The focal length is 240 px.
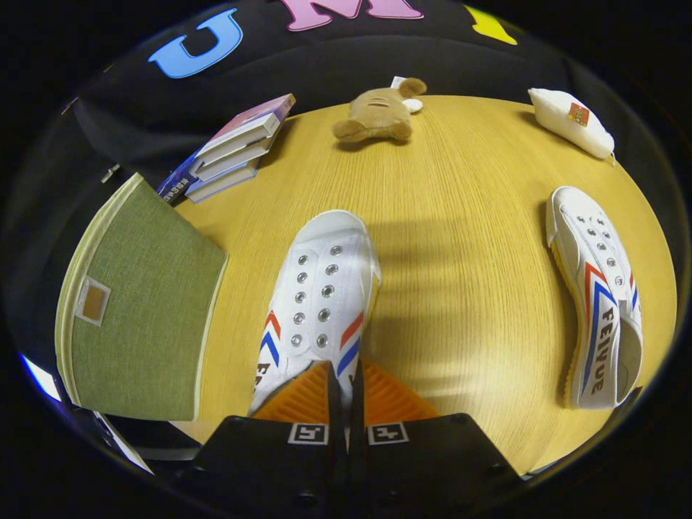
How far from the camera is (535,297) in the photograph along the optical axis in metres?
0.156

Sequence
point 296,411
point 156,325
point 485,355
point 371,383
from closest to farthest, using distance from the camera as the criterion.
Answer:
point 296,411 → point 371,383 → point 485,355 → point 156,325

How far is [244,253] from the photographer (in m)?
0.300

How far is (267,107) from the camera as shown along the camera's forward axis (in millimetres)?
392

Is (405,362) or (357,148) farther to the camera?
(357,148)

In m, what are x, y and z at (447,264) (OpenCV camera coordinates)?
(0.094, 0.004, 0.204)

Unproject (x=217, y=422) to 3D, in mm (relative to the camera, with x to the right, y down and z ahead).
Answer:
(-148, 208, 174)

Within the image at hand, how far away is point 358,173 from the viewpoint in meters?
0.319

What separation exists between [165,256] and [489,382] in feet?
1.082

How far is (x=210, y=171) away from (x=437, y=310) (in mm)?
459

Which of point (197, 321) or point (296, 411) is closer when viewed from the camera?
point (296, 411)

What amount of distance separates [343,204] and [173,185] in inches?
16.61

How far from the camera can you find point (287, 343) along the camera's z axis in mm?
143

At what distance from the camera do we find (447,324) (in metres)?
0.175

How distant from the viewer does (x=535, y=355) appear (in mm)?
129

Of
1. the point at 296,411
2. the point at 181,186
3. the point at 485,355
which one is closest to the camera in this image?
the point at 296,411

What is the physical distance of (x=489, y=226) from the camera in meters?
0.210

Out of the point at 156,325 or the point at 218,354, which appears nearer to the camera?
the point at 156,325

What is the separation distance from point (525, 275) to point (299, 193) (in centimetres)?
31.0

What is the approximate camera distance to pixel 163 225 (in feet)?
0.642

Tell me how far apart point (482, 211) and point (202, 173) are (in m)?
0.476

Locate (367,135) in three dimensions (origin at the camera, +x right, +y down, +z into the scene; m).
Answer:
(0.033, -0.219, 0.315)

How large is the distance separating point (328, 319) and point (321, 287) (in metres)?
0.027
